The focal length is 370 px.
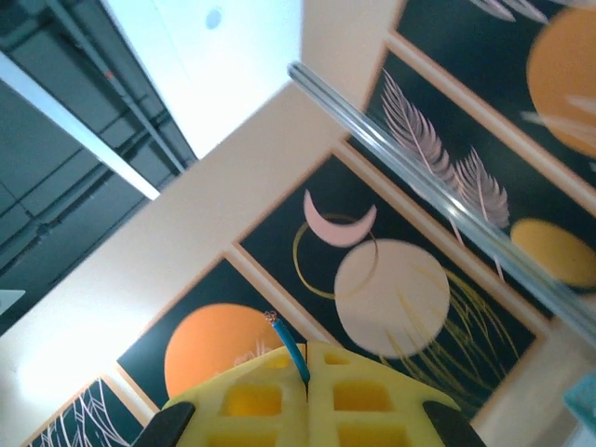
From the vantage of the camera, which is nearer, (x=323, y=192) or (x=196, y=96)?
(x=323, y=192)

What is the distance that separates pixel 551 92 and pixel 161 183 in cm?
469.2

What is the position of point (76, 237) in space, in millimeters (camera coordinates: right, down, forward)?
(-2447, 117, 4043)

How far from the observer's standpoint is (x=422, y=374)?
2.509 ft

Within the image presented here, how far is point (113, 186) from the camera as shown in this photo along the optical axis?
3933mm

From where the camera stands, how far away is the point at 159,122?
2712 millimetres

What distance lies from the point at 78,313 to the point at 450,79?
849 millimetres

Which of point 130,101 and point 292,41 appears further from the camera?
point 292,41

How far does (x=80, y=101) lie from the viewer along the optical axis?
2889 millimetres

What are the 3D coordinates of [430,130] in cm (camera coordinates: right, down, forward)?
(26.4, -19.1, 72.6)

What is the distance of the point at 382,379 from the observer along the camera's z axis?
71 millimetres

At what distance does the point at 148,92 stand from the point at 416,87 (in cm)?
318.7

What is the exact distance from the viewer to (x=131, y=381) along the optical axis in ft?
2.443

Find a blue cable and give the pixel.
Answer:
[292, 349]

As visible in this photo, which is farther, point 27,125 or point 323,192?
point 27,125

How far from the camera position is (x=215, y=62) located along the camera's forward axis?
2.421m

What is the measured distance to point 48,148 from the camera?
9.594ft

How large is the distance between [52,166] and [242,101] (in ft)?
5.560
